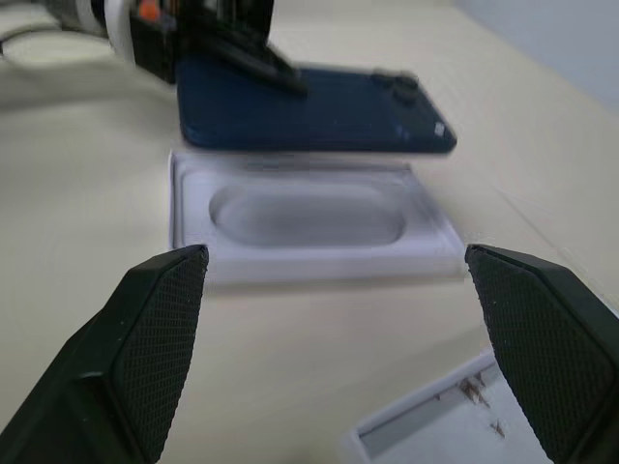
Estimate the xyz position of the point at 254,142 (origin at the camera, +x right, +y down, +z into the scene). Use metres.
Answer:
(-0.025, -0.045, 0.193)

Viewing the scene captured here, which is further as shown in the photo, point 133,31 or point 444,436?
point 133,31

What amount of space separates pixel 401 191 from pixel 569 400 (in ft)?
0.779

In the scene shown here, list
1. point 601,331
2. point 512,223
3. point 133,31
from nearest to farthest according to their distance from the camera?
point 601,331 → point 133,31 → point 512,223

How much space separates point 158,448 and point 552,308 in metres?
0.076

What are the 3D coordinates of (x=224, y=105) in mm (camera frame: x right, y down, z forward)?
(-42, -66, 199)

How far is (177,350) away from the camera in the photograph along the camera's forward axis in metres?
0.079

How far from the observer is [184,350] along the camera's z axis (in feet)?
0.271

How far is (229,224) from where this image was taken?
23.6 centimetres

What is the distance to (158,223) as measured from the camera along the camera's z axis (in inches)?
8.91

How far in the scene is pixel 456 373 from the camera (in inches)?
7.45

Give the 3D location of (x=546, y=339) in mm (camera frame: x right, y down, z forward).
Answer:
(44, 20, 69)

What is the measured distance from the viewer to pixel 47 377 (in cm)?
5.6

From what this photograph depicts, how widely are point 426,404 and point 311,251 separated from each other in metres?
0.102

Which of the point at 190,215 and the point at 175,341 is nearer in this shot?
the point at 175,341

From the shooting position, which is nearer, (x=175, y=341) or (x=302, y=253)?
(x=175, y=341)

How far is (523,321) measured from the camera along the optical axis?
3.00 inches

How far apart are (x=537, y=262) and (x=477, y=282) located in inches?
0.79

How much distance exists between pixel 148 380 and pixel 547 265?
81 mm

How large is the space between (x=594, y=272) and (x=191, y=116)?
286mm

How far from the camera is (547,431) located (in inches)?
2.70

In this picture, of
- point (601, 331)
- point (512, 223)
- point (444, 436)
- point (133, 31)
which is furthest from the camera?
point (512, 223)

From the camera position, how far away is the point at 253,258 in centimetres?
21.8
